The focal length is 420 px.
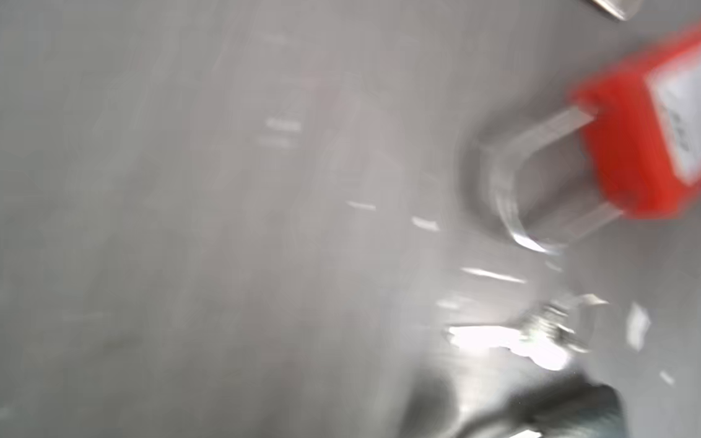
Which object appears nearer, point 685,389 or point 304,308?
point 304,308

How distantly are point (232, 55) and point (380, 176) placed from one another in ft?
0.14

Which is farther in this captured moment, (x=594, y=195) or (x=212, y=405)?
(x=594, y=195)

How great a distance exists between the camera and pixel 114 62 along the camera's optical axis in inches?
3.75

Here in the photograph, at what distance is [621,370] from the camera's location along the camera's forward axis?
12.0 centimetres

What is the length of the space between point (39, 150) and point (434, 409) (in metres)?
0.10

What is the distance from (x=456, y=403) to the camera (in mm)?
108

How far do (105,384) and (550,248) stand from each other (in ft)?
0.38

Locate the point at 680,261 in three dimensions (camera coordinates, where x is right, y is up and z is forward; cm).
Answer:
(11.4, -1.3, 12.7)

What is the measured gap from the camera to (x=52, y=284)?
0.301 feet

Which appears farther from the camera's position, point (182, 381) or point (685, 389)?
point (685, 389)

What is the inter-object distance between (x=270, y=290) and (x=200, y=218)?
21 mm

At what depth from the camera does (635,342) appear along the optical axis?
0.399 ft

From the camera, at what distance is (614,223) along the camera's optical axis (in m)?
0.12

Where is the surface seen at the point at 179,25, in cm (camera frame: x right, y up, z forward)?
(-3.5, 3.8, 9.8)

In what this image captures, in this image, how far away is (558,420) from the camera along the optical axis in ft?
0.34

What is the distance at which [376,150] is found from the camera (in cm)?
10.6

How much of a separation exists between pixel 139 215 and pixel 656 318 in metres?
0.15

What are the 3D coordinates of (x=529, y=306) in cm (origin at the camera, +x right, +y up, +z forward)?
(5.3, -2.4, 11.4)

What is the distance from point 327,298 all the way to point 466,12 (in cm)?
8.0

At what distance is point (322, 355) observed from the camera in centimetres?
10.1
